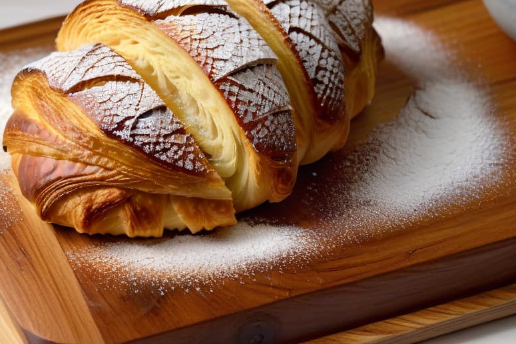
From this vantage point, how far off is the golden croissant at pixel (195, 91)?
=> I'd say 59.0 centimeters.
